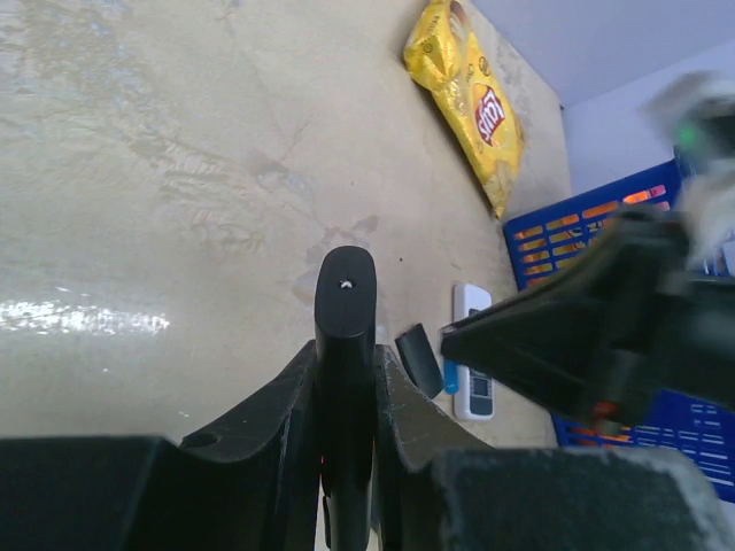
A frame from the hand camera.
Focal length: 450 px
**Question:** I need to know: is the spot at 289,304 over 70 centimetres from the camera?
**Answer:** no

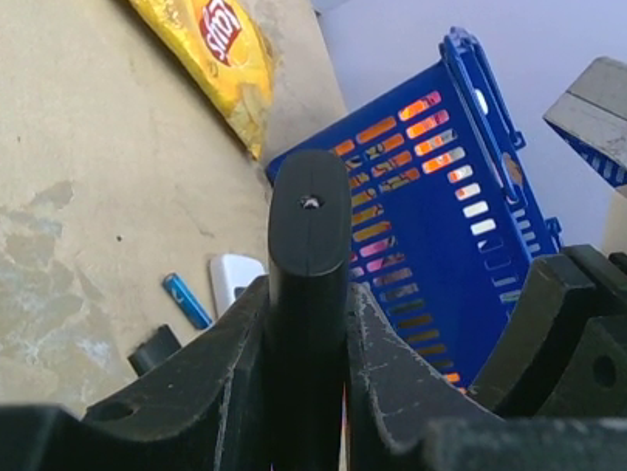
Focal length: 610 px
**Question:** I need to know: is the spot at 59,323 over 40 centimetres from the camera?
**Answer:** no

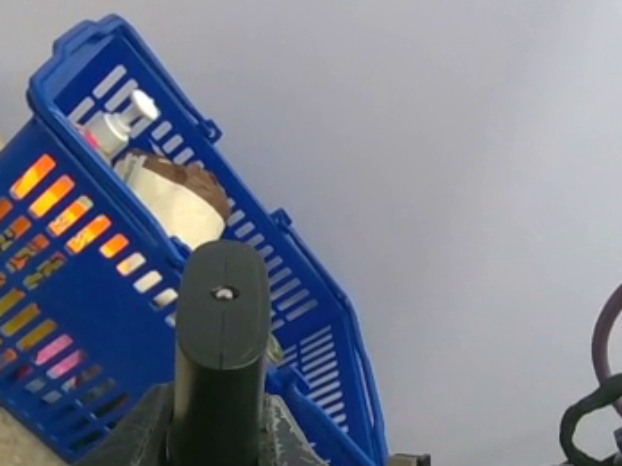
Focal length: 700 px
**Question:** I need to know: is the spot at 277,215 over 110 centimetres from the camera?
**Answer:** no

